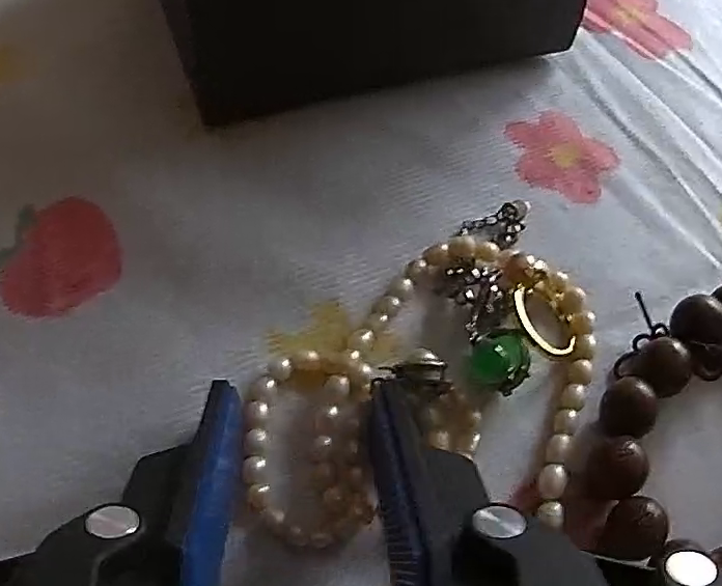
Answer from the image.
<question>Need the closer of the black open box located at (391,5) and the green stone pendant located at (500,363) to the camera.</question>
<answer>green stone pendant</answer>
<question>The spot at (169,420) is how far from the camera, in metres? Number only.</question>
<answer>0.128</answer>
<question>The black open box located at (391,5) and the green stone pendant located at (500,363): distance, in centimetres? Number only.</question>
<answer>9.5</answer>
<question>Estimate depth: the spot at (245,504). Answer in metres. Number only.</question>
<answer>0.121</answer>
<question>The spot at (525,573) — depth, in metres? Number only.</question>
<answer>0.071</answer>
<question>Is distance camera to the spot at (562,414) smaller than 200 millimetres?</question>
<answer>yes</answer>
